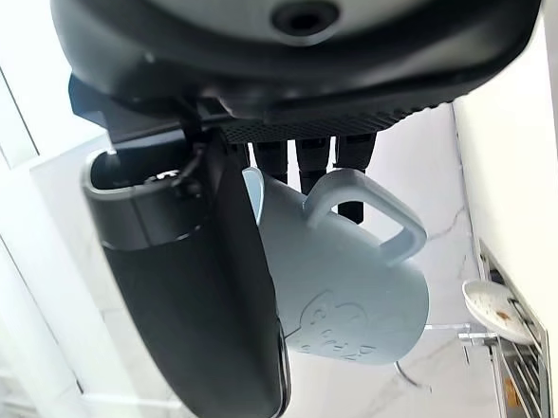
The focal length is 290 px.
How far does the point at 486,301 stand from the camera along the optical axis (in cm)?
61.3

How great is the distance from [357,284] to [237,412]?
7.5 cm

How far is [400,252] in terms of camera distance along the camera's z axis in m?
0.14

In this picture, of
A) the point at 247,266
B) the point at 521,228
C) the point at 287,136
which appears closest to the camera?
the point at 247,266

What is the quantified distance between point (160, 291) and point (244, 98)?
1.70 inches

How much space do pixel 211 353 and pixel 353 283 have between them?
80mm

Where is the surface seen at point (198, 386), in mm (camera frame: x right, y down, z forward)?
(-20, 44, 71)

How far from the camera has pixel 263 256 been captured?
0.257ft

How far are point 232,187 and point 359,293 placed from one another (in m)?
0.09

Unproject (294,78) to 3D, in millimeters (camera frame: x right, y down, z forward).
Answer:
(3, -23, 51)

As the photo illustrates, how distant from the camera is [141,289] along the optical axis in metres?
0.06

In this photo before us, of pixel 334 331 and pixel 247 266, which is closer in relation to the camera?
pixel 247 266

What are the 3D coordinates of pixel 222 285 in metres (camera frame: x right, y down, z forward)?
(-0.012, 0.017, 0.063)

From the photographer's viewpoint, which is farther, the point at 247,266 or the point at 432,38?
the point at 247,266

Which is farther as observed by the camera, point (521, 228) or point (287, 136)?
point (521, 228)

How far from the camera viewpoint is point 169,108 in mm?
55

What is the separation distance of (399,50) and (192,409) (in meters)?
0.09

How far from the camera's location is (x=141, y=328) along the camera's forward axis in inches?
2.51

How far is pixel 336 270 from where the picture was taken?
0.13 metres

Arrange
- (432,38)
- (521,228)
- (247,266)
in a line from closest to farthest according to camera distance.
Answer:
1. (432,38)
2. (247,266)
3. (521,228)

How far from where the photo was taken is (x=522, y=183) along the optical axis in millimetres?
445

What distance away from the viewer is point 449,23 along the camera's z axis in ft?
0.15

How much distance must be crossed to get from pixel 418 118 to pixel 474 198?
0.25m
